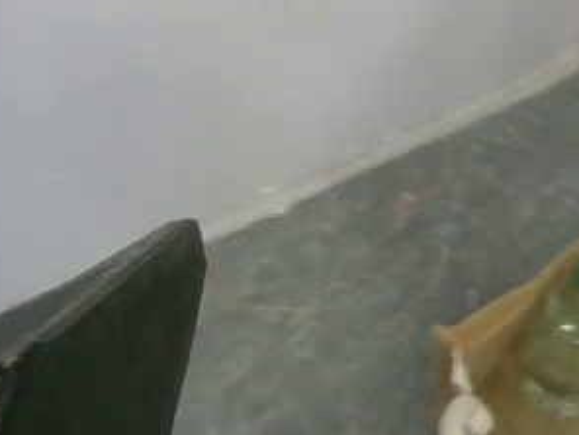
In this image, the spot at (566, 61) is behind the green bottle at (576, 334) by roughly 26 centimeters.
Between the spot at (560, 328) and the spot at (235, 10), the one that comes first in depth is the spot at (560, 328).
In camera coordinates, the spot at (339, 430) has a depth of 56 centimeters.
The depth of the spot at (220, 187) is 63 centimeters.
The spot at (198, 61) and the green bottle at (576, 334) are 30 centimeters apart.
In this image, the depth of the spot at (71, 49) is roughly 49 centimeters.
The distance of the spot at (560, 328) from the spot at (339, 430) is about 19 centimeters.
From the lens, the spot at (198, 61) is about 53 centimeters away.
